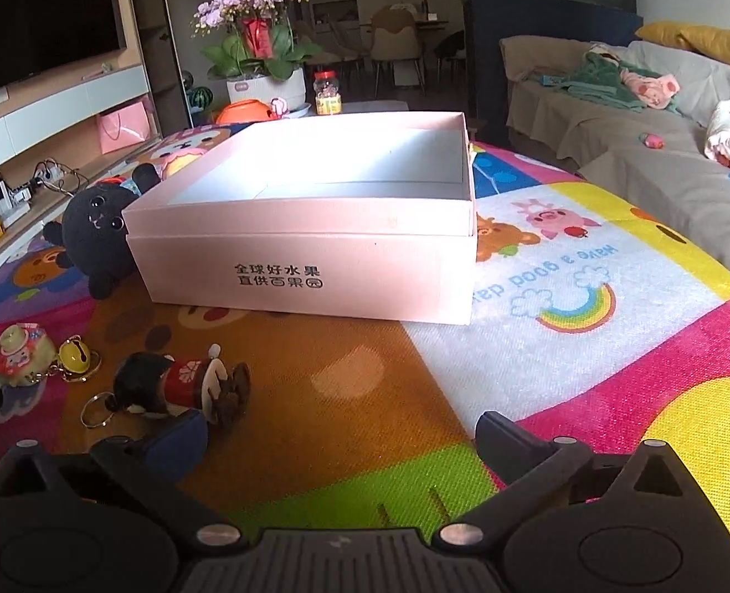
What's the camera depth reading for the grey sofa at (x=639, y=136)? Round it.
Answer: 0.80 m
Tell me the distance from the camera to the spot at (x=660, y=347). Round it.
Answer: 0.17 m
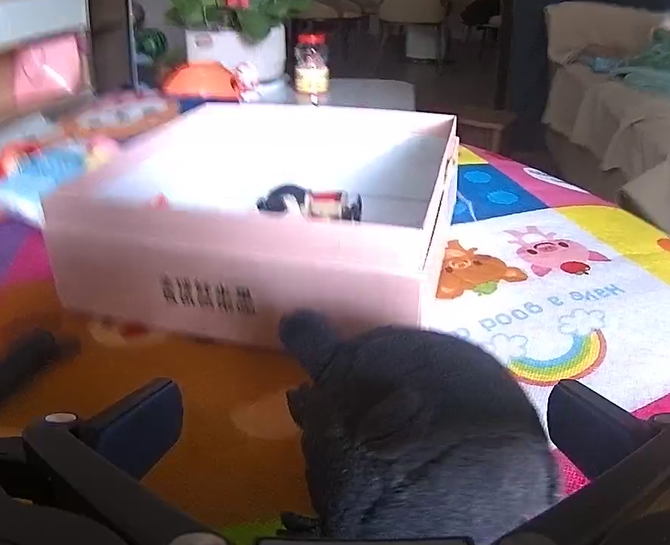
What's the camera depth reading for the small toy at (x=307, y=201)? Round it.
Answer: 0.35 m
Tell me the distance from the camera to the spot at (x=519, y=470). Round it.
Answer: 0.10 m
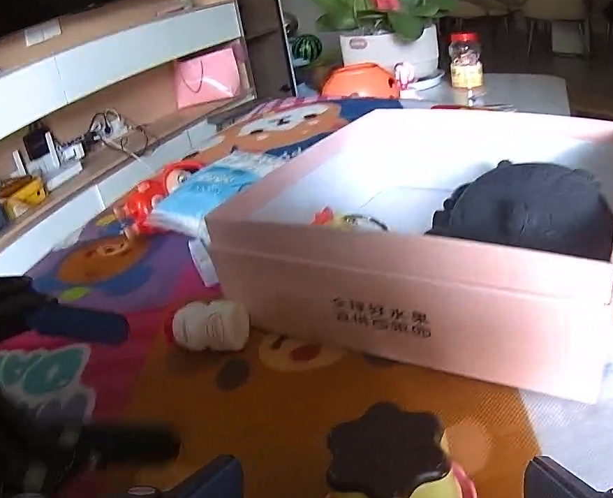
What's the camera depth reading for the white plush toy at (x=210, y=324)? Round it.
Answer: 0.26 m
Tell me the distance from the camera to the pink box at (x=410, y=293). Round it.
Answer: 0.21 m
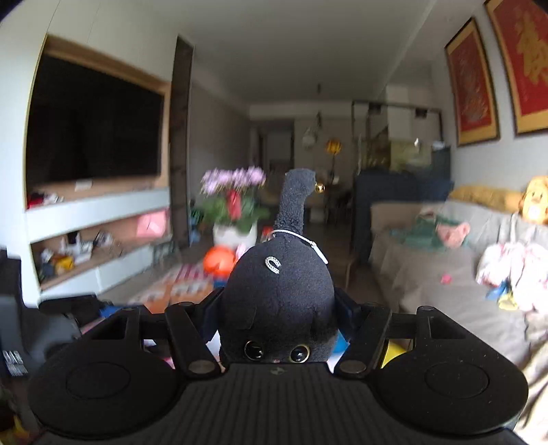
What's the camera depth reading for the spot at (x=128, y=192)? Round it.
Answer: 2.00 m
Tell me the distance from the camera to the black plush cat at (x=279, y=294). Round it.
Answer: 0.11 m
